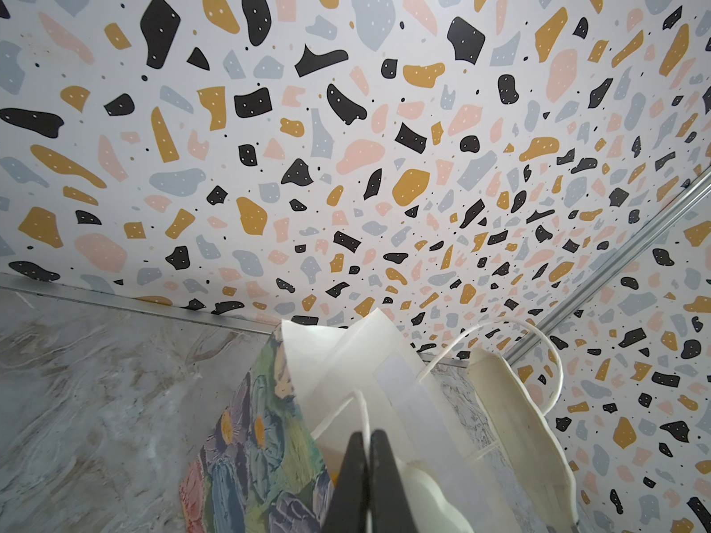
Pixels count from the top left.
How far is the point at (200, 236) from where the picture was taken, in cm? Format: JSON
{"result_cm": 45.7}
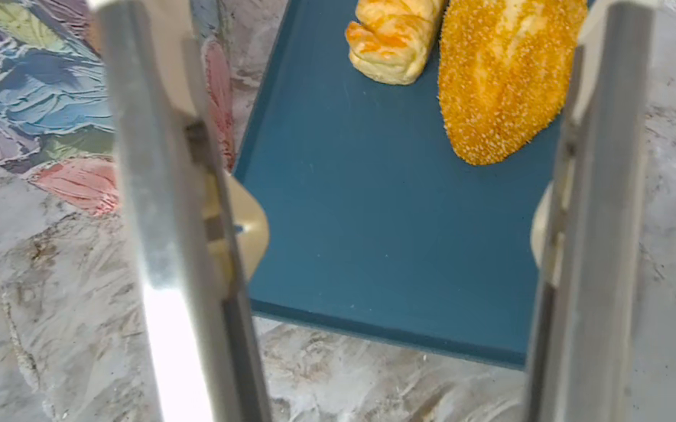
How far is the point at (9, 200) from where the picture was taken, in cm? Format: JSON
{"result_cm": 44.6}
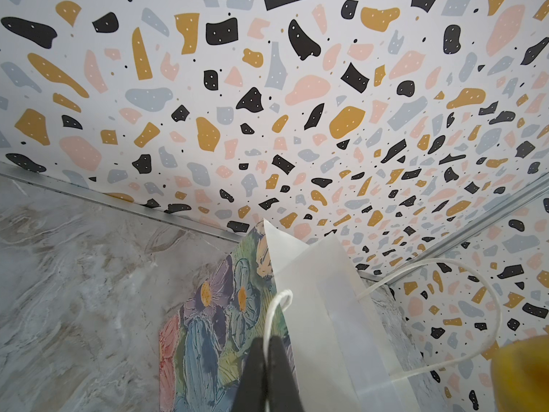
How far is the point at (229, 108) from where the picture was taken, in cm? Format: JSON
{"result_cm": 39.8}
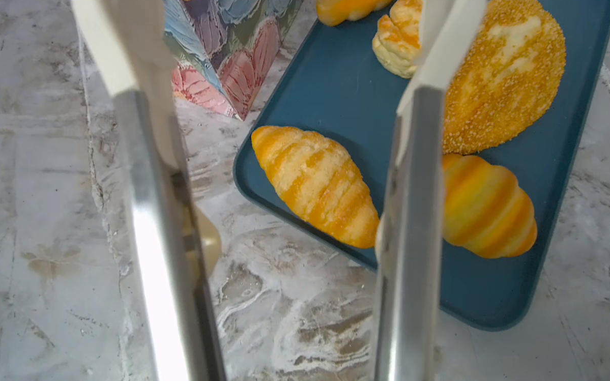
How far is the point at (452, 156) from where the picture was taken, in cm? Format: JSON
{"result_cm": 28.9}
